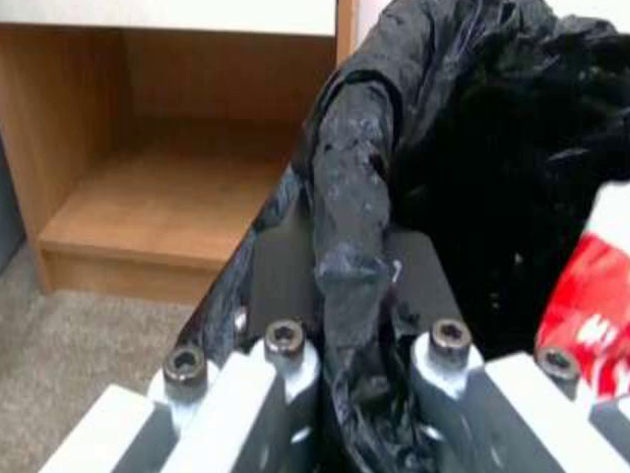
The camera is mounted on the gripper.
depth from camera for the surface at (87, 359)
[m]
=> 0.565 m
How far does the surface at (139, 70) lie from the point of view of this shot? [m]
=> 0.809 m
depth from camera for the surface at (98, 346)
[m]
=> 0.580 m
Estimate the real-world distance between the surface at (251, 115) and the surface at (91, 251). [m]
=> 0.324 m
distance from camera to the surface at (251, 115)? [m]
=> 0.823 m
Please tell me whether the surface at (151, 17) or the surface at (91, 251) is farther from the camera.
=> the surface at (91, 251)
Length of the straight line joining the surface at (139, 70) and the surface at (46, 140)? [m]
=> 0.241 m
